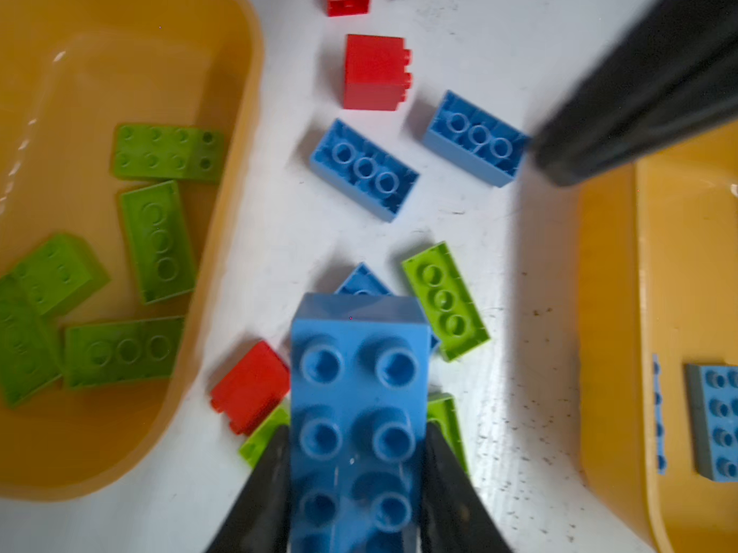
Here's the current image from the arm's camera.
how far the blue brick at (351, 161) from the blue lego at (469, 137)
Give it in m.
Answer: I get 0.078 metres.
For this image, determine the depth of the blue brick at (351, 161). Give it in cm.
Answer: 22.8 centimetres or so.
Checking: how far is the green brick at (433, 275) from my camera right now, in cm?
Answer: 23.3 centimetres from the camera.
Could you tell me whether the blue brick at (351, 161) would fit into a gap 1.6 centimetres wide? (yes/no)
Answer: no
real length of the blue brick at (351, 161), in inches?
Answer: 2.5 inches.
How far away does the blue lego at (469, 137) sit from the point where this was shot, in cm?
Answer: The depth is 23.5 centimetres.
